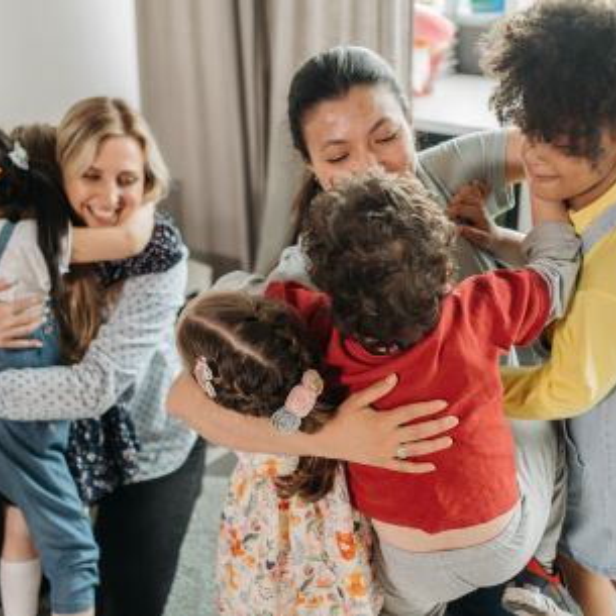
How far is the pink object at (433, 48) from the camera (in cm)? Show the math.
Edges: (428, 5), (424, 95)
Physical size ≈ 27.9 cm
Size in the image = √((428 − 424)² + (95 − 5)²) = 90 px
Focal length ≈ 880 px
Depth = focal length × physical size ÷ size in the image = 880 × 27.9 ÷ 90 = 272.8 cm
